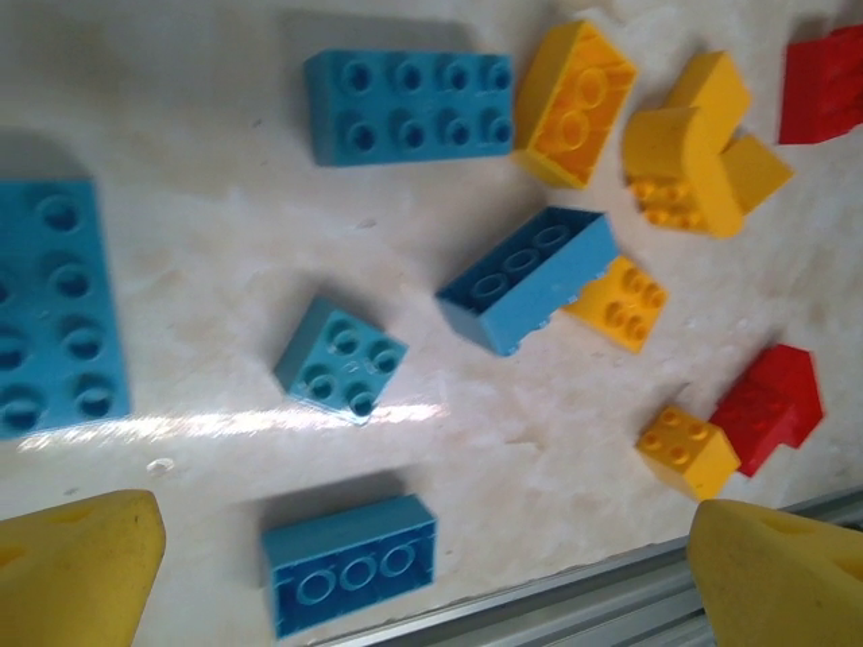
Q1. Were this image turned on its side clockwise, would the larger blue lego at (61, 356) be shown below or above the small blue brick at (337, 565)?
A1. above

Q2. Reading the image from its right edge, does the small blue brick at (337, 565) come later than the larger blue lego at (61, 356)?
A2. no

